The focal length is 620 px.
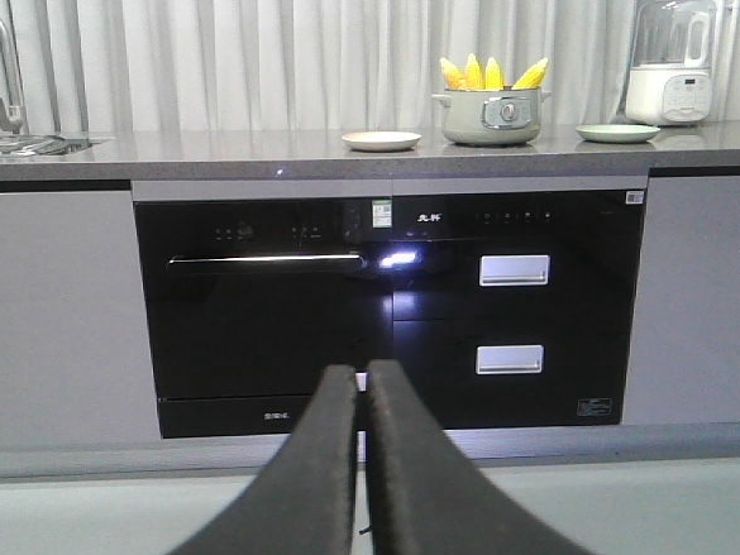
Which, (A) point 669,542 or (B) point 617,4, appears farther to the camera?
(B) point 617,4

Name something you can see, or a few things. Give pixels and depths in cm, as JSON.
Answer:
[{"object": "sink tap", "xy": [14, 90], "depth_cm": 181.5}, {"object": "grey pot", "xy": [490, 115], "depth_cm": 144.0}, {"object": "pale green plate", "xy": [616, 133], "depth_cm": 152.7}, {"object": "cream plate", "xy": [380, 140], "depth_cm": 155.2}]

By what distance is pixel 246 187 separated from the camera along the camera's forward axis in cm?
138.3

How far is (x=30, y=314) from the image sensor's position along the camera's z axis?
1.435m

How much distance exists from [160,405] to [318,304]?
1.531ft

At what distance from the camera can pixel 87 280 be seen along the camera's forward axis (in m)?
1.415

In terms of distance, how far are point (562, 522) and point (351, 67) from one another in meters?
1.369

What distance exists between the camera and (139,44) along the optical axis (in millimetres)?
1865

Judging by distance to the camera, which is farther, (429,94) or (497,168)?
(429,94)

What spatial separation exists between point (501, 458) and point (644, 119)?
1054 mm

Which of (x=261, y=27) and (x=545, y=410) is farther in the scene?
(x=261, y=27)

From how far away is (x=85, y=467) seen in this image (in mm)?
1603

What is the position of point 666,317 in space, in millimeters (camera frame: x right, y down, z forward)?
(715, 97, 1545)

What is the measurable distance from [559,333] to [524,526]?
155.0cm

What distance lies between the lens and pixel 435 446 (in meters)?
0.087

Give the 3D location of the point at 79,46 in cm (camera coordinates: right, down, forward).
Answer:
(-88.9, -70.9, 188.0)

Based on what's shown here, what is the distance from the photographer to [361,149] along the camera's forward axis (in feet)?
4.804

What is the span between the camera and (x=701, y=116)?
179.1 centimetres
